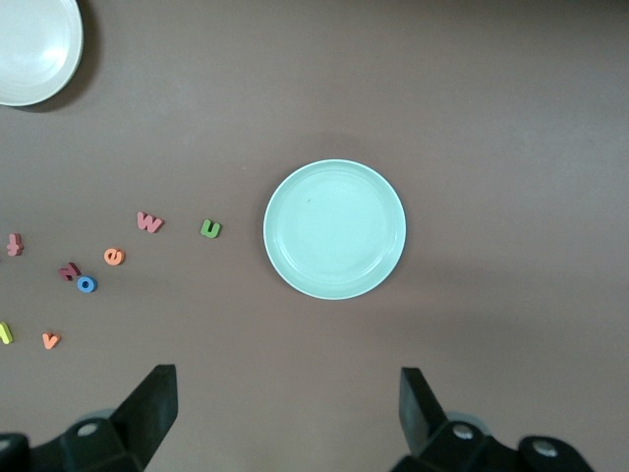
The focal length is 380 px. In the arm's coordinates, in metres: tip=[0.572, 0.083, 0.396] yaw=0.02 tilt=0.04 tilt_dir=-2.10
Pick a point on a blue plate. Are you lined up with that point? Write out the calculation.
Blue plate: at (335, 223)
Where the gripper would land: (312, 237)
Gap right in the picture: about 0.033 m
Gap up in the picture: about 0.020 m
Picture right, in the arm's axes = (cos(yaw), sin(yaw)) = (cos(0.02), sin(0.02)) = (1.000, 0.020)
Picture up, in the arm's axes = (-sin(yaw), cos(yaw)) = (-0.020, 1.000)
Move = gap right * picture right + gap up * picture up = 0.033 * (1.000, 0.020) + 0.020 * (-0.020, 1.000) = (0.033, 0.021) m
New position = tip + move = (0.572, 0.083) + (0.033, 0.021) = (0.605, 0.104) m
Length of the move = sqrt(0.033^2 + 0.021^2) = 0.039 m
Lined up (within 0.02 m)? 0.039 >= 0.02, so no
